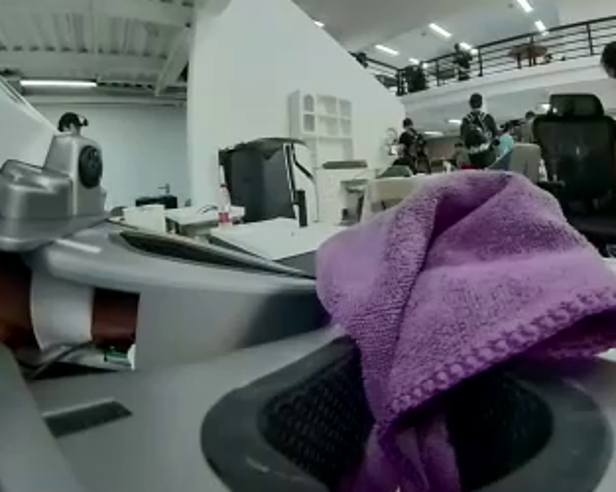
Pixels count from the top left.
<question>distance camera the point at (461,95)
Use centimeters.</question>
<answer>519.0 centimeters or so.</answer>
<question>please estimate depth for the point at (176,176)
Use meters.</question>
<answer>Depth: 5.223 meters.</answer>
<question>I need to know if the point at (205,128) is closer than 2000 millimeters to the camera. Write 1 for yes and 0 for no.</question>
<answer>0</answer>
